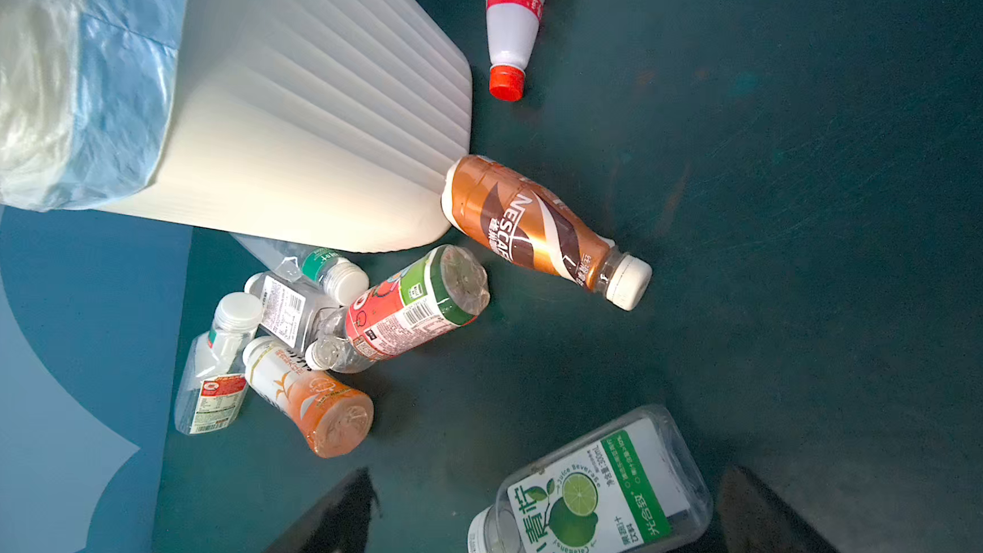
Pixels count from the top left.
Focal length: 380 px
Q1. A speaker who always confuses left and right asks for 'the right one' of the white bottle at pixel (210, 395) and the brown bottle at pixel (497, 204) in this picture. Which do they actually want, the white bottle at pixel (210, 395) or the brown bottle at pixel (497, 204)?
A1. The white bottle

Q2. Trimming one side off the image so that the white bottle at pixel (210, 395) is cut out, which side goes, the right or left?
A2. Left

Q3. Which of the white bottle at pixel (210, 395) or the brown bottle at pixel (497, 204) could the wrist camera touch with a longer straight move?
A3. The white bottle

